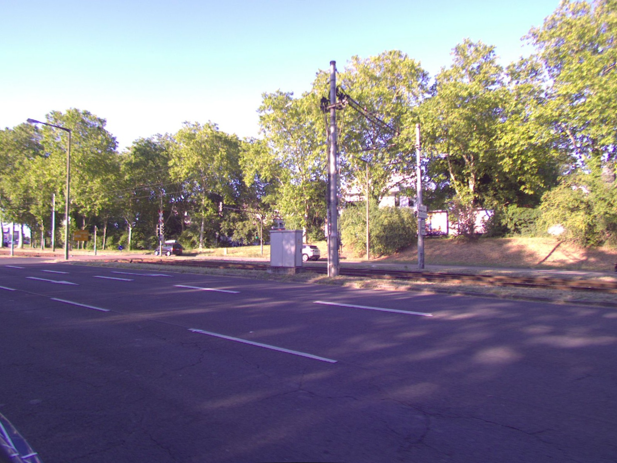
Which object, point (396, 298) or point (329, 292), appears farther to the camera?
point (329, 292)

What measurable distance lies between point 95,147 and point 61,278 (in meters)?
40.7

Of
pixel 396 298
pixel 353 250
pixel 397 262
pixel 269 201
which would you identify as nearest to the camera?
pixel 396 298

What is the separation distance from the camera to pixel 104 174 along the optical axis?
5362cm

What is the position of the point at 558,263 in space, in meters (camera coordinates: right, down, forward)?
(19.52, 2.43, 30.30)

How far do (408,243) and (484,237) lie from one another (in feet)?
28.5

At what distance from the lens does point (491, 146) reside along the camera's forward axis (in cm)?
3871

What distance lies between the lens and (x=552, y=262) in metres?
30.9

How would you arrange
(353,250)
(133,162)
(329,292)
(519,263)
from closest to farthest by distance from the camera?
(329,292), (519,263), (353,250), (133,162)

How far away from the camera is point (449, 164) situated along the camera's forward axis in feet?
159

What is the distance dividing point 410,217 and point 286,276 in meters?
27.2

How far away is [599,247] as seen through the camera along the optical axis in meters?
30.8

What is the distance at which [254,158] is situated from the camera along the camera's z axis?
163 ft

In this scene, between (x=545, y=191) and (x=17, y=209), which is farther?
(x=17, y=209)

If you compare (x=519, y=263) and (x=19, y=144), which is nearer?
(x=519, y=263)

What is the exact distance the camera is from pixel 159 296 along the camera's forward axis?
444 inches

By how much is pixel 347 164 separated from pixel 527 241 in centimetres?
2203

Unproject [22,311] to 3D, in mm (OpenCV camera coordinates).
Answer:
(-6489, 1766, 8636)

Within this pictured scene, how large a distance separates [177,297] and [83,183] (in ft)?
162

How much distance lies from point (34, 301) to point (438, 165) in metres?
45.4

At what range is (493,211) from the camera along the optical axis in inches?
1620

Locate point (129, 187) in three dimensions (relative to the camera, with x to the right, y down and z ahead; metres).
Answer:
(-32.01, -7.69, 68.38)

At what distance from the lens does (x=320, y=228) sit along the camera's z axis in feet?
180
